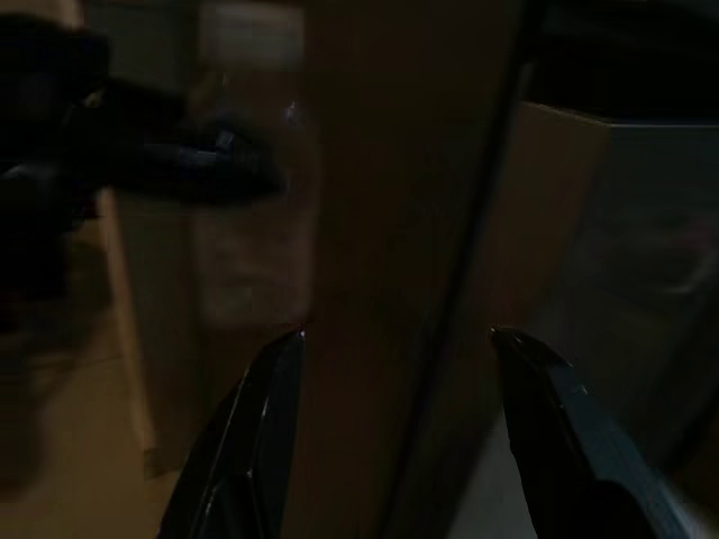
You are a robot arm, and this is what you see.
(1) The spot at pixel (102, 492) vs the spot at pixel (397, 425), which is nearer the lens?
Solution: The spot at pixel (397, 425)
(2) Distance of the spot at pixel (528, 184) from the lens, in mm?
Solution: 219 millimetres
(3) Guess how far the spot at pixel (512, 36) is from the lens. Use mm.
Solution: 202 millimetres
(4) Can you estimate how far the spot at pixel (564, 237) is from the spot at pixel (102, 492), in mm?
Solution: 923 millimetres
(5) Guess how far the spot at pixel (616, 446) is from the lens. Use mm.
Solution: 68 millimetres
